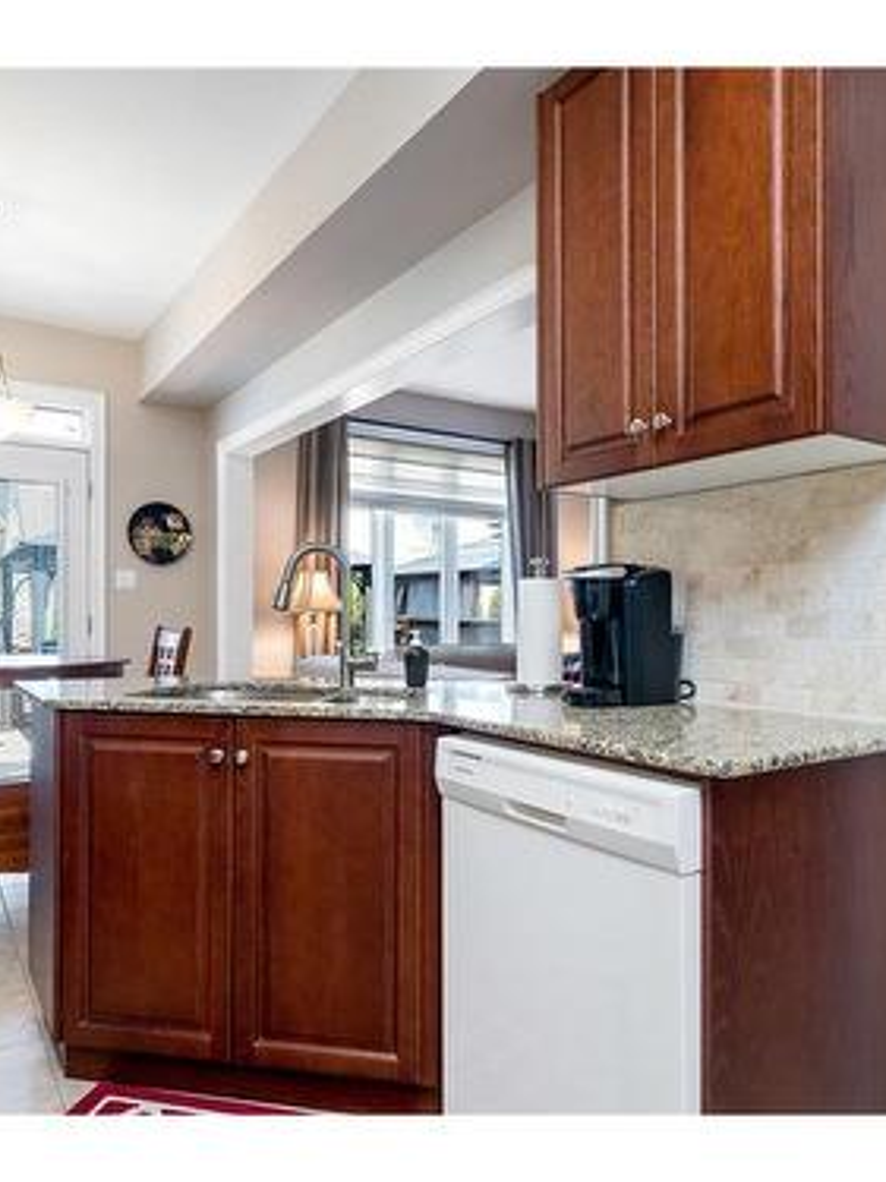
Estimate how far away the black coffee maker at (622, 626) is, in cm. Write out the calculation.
Edges: (629, 563), (629, 706)
True size ≈ 31.8 cm
Size in pixels = 706 − 563 = 143 px
Focal length ≈ 830 px
Depth = focal length × true size ÷ size in pixels = 830 × 31.8 ÷ 143 = 184.6 cm
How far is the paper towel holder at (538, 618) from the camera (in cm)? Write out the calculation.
Edges: (539, 558), (538, 693)
True size ≈ 35.0 cm
Size in pixels = √((539 − 538)² + (693 − 558)²) = 135 px
Depth = focal length × true size ÷ size in pixels = 830 × 35.0 ÷ 135 = 215.2 cm
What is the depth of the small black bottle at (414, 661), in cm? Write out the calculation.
Edges: (415, 632), (415, 691)
True size ≈ 15.7 cm
Size in pixels = 691 − 632 = 59 px
Depth = focal length × true size ÷ size in pixels = 830 × 15.7 ÷ 59 = 220.9 cm
